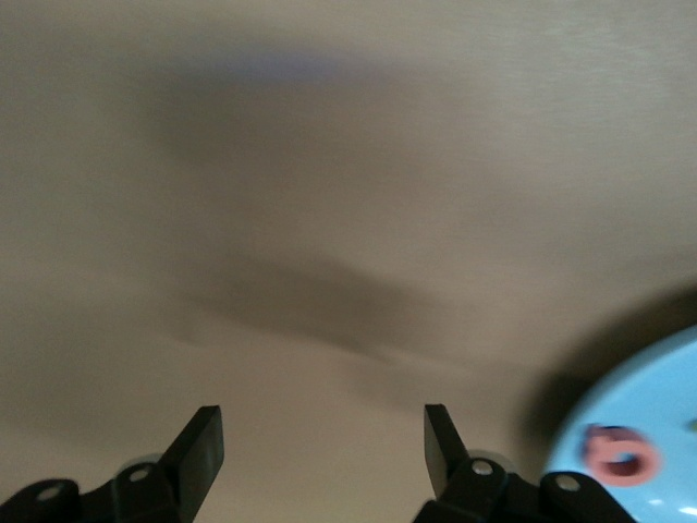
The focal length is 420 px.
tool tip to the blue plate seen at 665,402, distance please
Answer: 157 mm.
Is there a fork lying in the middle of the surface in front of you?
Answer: No, there isn't.
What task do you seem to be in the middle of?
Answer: It isn't clear, but it may involve the small pink object at the lower right.
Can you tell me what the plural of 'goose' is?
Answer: Geese
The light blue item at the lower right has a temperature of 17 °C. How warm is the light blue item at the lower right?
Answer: 17 °C
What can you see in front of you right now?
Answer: Gripper fingers, a light blue plate, a small pink ring-like object, a plain surface
